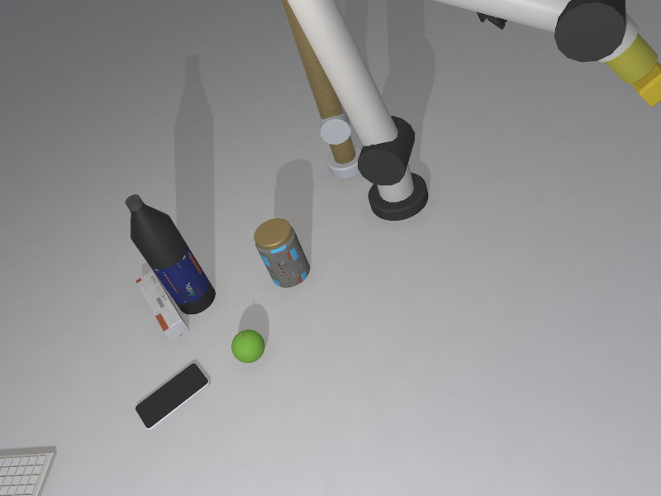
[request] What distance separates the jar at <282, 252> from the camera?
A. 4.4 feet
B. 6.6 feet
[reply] A
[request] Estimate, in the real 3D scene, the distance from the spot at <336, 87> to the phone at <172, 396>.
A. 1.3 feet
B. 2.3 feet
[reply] B
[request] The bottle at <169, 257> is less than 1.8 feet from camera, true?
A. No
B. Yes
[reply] A
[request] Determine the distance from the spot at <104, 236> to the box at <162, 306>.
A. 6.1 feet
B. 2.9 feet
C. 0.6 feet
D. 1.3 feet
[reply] D
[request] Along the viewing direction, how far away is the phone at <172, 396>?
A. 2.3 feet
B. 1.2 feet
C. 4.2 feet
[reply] C
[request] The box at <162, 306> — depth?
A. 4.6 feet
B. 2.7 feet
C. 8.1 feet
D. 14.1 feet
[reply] A
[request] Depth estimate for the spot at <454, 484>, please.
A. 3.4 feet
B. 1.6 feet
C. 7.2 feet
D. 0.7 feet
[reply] A
